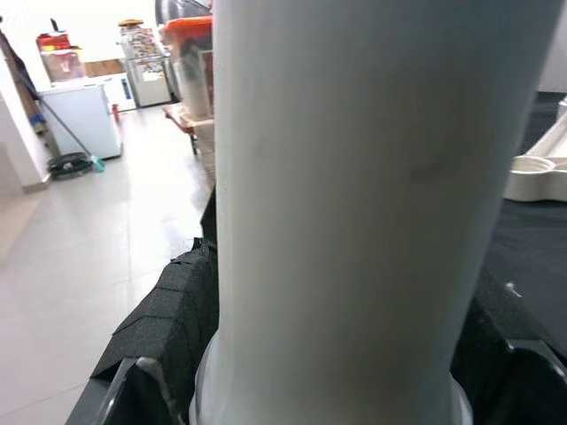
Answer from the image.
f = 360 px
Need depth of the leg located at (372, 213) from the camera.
From the viewpoint of this photo, the leg located at (372, 213) is 2.1 in away.
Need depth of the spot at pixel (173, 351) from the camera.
From the viewpoint of this photo, the spot at pixel (173, 351) is 2.4 in away.
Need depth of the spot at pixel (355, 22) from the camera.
From the viewpoint of this photo, the spot at pixel (355, 22) is 1.8 in away.
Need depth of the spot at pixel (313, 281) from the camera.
From the viewpoint of this photo, the spot at pixel (313, 281) is 2.3 in away.
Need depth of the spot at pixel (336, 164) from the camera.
From the viewpoint of this photo, the spot at pixel (336, 164) is 2.0 in away.
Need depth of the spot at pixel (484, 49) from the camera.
From the viewpoint of this photo, the spot at pixel (484, 49) is 1.8 in away.
